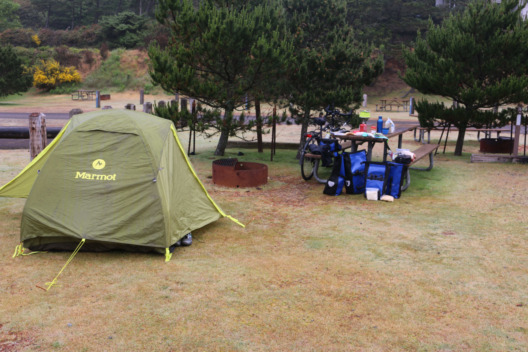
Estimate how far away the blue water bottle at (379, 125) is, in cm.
807.8
